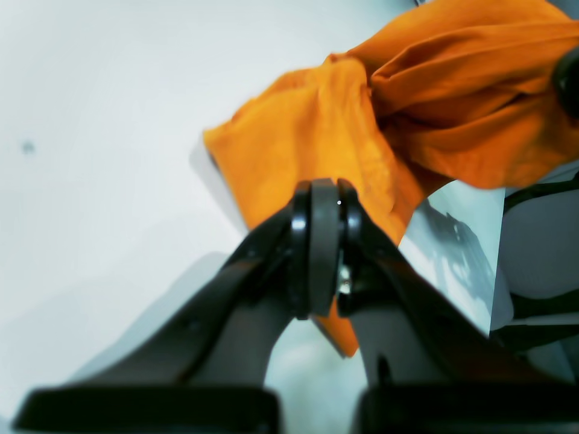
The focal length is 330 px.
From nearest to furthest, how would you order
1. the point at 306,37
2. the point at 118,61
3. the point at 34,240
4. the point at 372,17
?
the point at 34,240, the point at 118,61, the point at 306,37, the point at 372,17

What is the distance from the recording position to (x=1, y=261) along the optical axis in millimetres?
113

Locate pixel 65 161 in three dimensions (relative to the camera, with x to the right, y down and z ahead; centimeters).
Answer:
(-8.8, -2.2, 13.8)

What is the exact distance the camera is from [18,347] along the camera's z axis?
0.106 meters

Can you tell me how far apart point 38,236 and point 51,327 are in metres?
0.032

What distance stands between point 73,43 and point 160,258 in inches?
4.36

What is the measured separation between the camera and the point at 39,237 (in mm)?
122

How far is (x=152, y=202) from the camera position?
15.2cm

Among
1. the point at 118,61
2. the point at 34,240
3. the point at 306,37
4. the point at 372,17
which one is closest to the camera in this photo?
the point at 34,240

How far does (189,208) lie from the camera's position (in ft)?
0.532

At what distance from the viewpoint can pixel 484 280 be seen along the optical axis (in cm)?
36.9

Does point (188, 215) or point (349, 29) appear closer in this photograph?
point (188, 215)

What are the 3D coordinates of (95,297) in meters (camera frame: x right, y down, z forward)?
(-0.069, 0.029, 0.124)

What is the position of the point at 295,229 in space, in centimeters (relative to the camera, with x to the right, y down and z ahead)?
(0.2, 0.4, 9.3)

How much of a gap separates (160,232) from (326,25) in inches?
13.55

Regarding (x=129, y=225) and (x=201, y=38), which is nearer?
(x=129, y=225)

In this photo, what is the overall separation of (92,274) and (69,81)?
0.088 m

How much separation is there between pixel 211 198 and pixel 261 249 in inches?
3.55

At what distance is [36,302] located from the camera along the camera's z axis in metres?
0.114

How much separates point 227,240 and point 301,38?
246mm

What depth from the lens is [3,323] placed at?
107mm

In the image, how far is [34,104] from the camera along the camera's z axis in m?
0.140

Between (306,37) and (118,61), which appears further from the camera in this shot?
(306,37)
